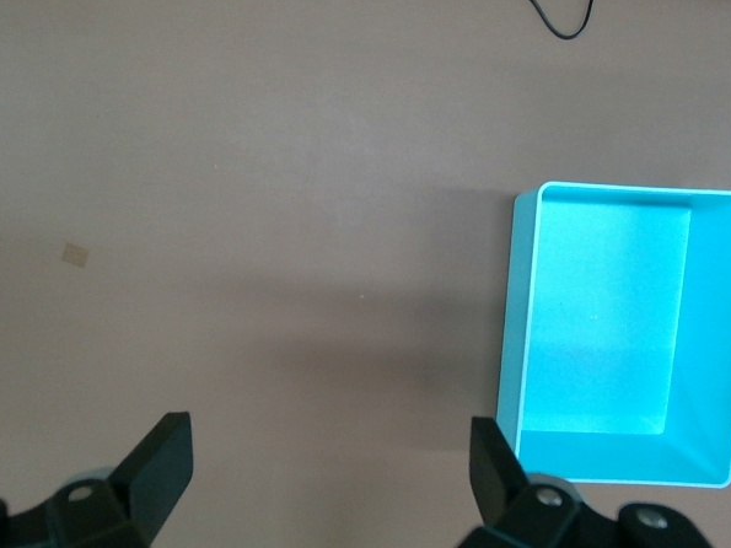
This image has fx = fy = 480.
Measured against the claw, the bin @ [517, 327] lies right.
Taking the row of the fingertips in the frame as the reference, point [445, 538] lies below it.
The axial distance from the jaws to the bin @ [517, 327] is 0.354 metres.
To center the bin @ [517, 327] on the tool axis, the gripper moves 0.181 metres right and 0.062 metres down.
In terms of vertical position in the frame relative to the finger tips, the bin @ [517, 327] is further up.
